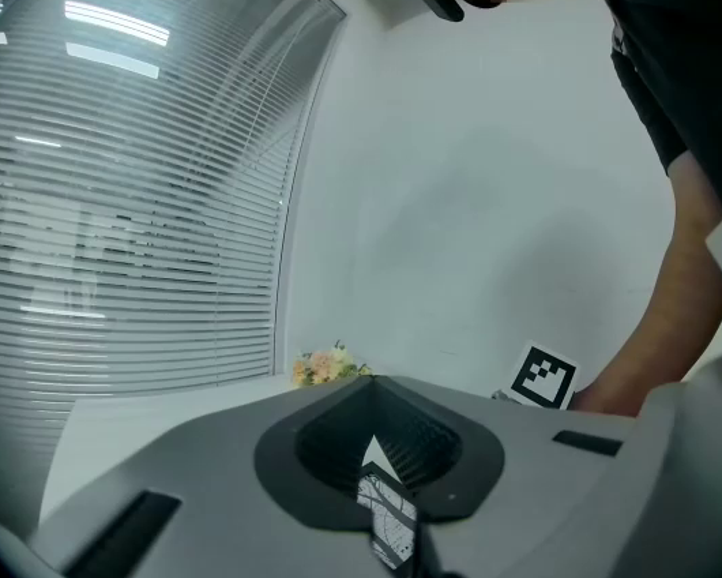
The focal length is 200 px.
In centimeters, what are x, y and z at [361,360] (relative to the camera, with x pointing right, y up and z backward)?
(0.0, -20.7, -58.1)

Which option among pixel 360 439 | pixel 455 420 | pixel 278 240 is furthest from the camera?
pixel 278 240

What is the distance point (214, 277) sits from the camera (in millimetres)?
467

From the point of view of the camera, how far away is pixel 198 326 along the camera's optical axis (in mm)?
437

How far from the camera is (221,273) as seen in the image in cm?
48.1

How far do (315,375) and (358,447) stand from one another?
18.29 inches

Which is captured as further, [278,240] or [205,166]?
[278,240]

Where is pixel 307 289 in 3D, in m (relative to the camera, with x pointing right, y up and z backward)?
(-0.179, -0.003, -0.678)

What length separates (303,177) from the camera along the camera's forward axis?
624 mm

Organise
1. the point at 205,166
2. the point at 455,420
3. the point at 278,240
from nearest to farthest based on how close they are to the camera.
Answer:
the point at 455,420
the point at 205,166
the point at 278,240

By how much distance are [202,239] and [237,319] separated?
225 mm

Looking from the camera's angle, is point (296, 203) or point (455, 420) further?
point (296, 203)

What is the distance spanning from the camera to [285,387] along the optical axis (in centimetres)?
49.4

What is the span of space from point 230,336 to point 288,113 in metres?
0.715

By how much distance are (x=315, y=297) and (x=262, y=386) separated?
1.018 ft

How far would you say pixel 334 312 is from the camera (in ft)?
2.087

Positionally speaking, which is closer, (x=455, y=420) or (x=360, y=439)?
(x=455, y=420)

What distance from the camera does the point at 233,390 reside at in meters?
0.442

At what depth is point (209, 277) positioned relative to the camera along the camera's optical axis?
0.457 metres

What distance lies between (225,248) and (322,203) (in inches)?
14.02

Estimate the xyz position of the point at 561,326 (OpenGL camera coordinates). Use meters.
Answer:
(0.422, -0.088, -0.320)

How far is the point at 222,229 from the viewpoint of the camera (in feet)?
1.546

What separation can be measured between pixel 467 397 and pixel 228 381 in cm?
58.7
